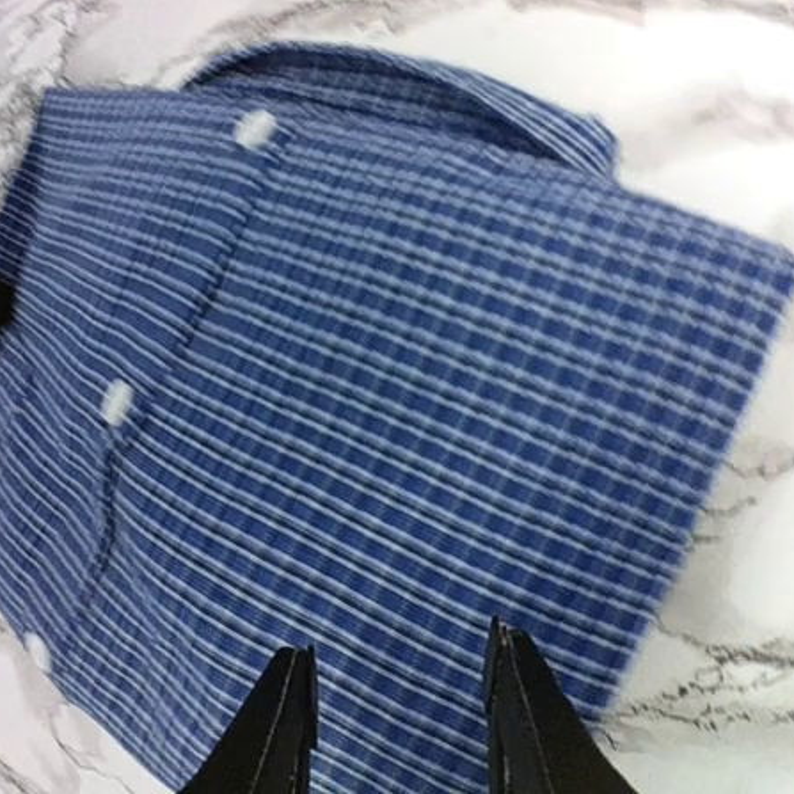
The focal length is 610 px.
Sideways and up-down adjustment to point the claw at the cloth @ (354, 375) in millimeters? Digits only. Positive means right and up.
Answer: (-7, 15)
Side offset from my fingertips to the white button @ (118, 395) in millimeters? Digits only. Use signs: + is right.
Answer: -86
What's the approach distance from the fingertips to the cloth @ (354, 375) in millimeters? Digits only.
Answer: 81
